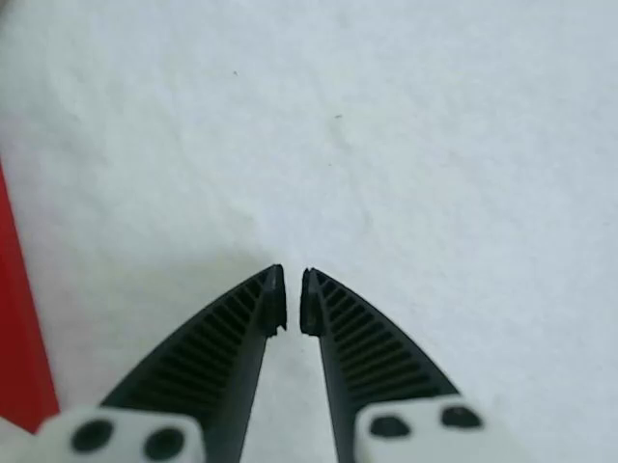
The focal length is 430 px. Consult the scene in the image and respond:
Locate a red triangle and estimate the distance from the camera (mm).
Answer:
(15, 318), 132 mm

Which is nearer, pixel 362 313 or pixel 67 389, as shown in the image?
pixel 362 313

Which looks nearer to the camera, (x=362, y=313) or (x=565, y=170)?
(x=362, y=313)

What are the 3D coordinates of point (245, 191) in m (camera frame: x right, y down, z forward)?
(-0.024, -0.013, 0.143)

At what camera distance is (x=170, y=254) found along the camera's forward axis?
0.466 feet

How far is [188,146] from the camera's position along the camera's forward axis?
0.455ft

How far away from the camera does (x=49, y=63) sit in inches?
5.20

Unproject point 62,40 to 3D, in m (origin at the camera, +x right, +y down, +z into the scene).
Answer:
(-0.076, -0.057, 0.129)

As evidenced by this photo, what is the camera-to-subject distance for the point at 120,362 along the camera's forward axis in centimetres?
14.3

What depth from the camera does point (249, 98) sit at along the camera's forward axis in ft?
0.460

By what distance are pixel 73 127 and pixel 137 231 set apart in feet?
0.122

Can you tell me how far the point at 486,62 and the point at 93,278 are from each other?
15.0cm

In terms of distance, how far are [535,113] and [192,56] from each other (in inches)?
4.66

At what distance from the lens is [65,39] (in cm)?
13.2

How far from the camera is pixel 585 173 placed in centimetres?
16.0

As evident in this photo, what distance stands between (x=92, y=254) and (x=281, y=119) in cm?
7.4

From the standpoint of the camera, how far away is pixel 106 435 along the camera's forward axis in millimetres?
73

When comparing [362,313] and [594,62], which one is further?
[594,62]
